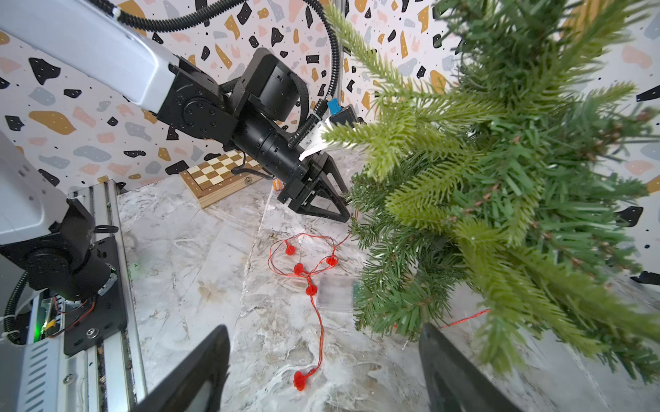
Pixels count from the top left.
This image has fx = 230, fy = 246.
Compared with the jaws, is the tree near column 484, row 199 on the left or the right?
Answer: right
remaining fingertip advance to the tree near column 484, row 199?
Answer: 5.7 cm
